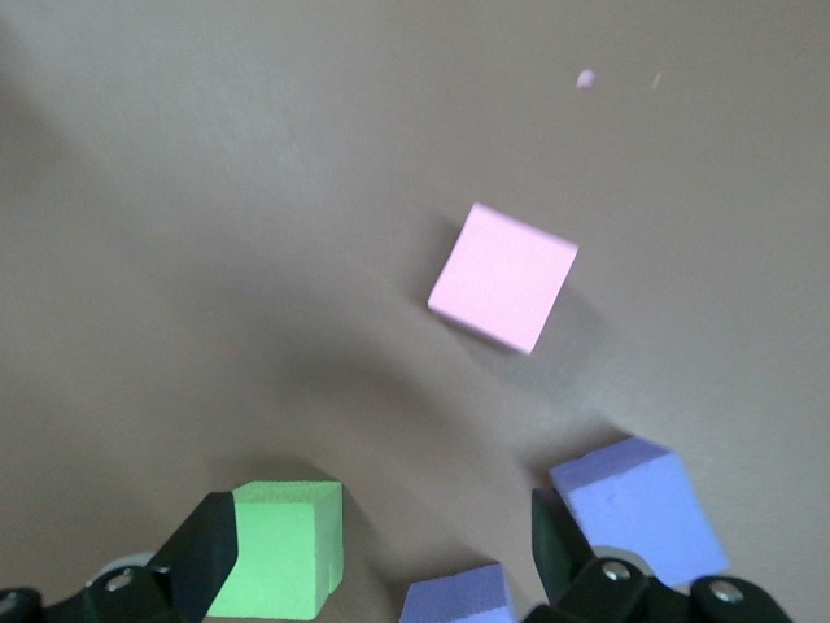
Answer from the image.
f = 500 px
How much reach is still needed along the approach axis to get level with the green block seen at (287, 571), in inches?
3.5 in
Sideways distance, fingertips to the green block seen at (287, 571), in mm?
left: 57 mm
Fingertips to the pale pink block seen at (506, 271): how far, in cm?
14.0 cm
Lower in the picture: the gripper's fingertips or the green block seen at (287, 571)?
the green block seen at (287, 571)
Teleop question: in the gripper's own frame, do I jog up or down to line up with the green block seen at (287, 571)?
down
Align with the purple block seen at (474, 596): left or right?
right
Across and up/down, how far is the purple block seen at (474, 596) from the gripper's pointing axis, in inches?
right: 1.7 in and down: 4.1 in
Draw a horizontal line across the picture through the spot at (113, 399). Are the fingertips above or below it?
below
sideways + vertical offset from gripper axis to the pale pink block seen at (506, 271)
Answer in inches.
right: 2.3 in and up: 2.7 in
